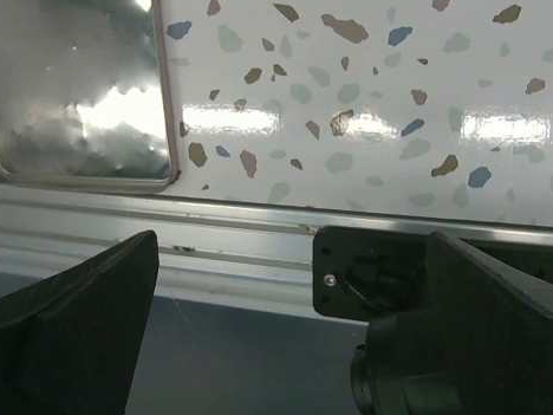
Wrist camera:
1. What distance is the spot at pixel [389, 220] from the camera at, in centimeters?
About 32.2 centimeters
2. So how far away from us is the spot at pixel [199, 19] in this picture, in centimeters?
About 31.0 centimeters
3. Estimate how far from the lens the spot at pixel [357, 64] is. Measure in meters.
About 0.290 meters
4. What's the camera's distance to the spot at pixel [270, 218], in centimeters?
About 34.9 centimeters
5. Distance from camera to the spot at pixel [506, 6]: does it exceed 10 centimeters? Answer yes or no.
Yes
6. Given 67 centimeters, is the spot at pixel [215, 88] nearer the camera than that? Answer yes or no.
Yes
